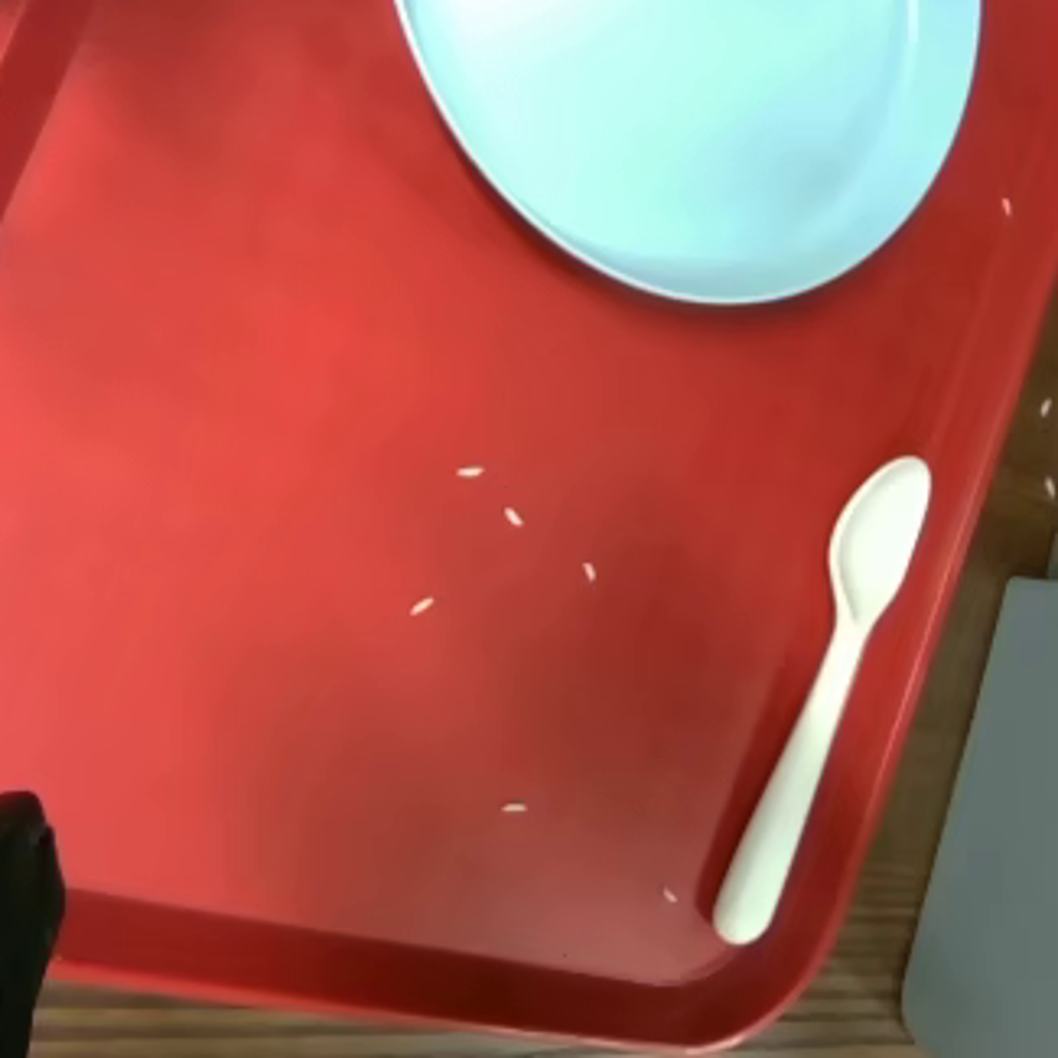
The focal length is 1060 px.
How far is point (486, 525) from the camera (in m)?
0.28
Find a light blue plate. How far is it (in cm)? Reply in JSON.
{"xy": [695, 43], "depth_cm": 29.6}
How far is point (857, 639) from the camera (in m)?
0.33
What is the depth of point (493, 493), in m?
0.28
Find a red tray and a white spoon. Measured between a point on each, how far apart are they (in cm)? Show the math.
Red tray: pixel (226, 323), depth ≈ 24.8 cm
White spoon: pixel (883, 515), depth ≈ 33.1 cm
Difference across the image ≈ 18.5 cm
Depth difference = 33.1 − 24.8 = 8.3 cm
Straight-line distance = √(difference across the image² + depth difference²) = √(18.5² + 8.3²) = 20.3 cm
